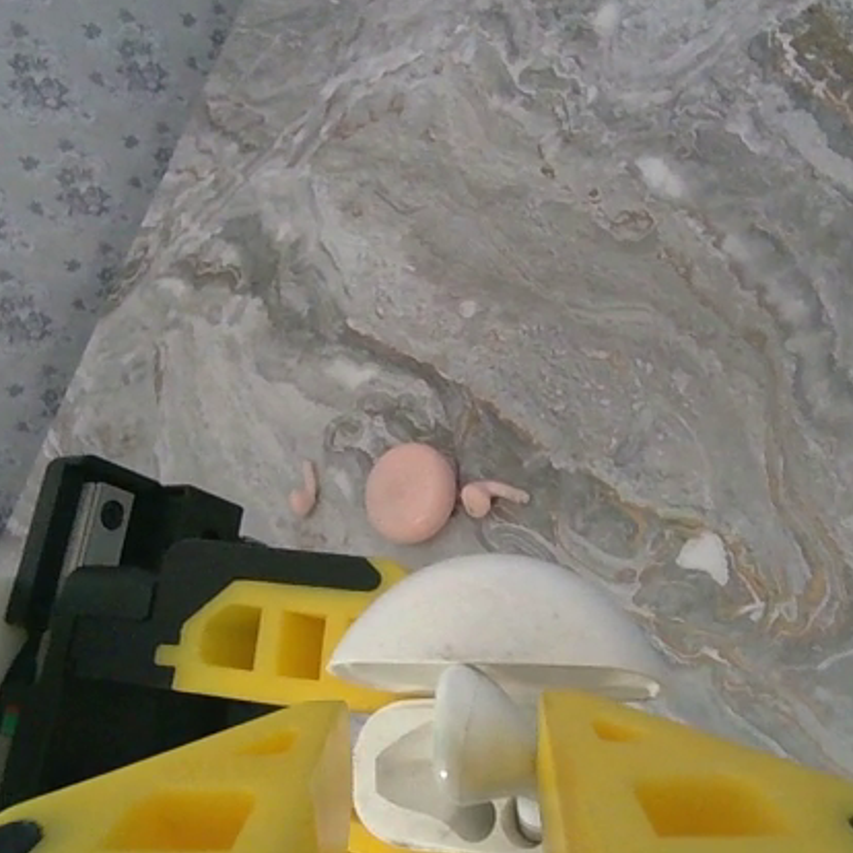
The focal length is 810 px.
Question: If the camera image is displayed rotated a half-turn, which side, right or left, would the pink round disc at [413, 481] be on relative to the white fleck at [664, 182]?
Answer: right

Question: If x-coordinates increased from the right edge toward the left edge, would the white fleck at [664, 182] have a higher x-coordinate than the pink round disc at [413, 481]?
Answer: no

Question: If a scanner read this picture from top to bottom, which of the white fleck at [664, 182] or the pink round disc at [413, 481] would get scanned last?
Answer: the pink round disc

